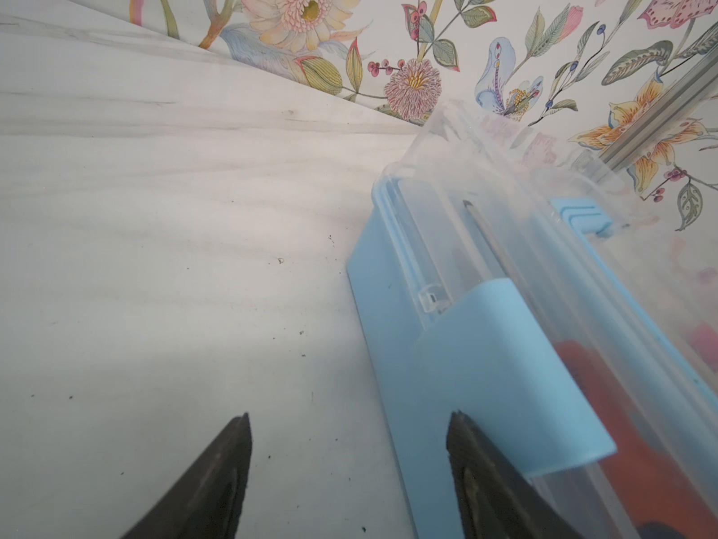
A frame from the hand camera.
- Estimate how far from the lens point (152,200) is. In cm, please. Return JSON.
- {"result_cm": 19.7}
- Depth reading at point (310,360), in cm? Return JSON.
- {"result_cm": 17.9}
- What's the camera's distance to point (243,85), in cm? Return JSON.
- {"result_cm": 32.7}
